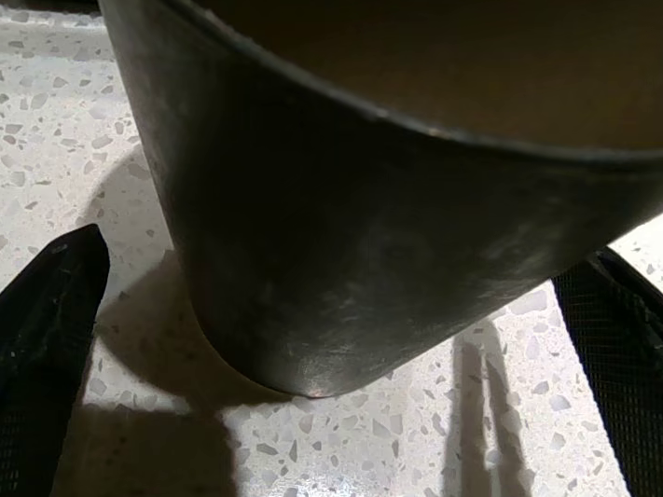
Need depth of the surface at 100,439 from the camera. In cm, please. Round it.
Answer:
13 cm
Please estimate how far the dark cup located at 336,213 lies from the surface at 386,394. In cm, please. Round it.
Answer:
10 cm
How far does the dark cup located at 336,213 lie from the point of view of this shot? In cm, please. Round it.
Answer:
5 cm
